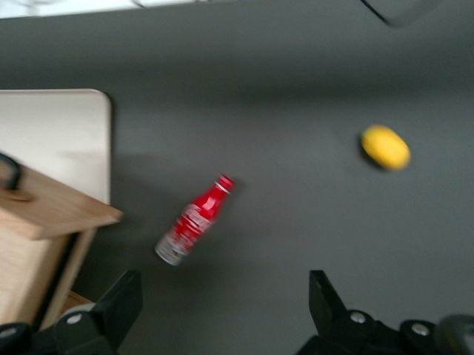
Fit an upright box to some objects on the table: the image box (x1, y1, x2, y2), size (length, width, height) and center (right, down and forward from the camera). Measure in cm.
- yellow lemon: [361, 125, 410, 170], [9.2, 5.6, 3.8], [26.0, -5.1, 49.9] cm
- red coca-cola bottle: [155, 175, 234, 266], [19.9, 5.6, 3.1], [-7.6, 8.0, 54.0] cm

